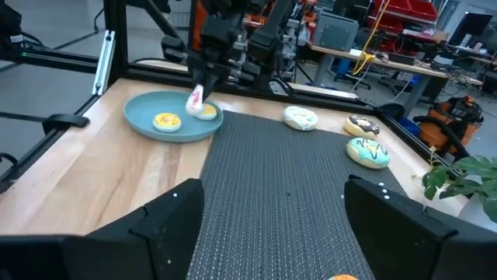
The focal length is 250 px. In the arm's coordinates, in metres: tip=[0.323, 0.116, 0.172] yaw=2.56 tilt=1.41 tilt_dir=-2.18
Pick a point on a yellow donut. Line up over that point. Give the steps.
Yellow donut: at (166, 120)
Where the gripper would land: below the image
Offset right in the image ≈ -0.137 m
Offset up in the image ≈ 0.324 m
Image right, in the arm's axes = (cos(yaw), sin(yaw)) = (cos(2.56), sin(2.56)) = (-0.836, 0.549)
Image up, in the arm's axes = (-sin(yaw), cos(yaw)) = (-0.549, -0.836)
Move = offset right × image right + offset up × image up = -0.137 × (-0.836, 0.549) + 0.324 × (-0.549, -0.836) = (-0.063, -0.346) m
Goal = tip + move = (0.323, 0.116) + (-0.063, -0.346) = (0.260, -0.230) m
Distance to move = √((-0.063)² + (-0.346)²) = 0.352 m
Lined up before the move (within 0.02 m)? 0.352 ≥ 0.02, so no
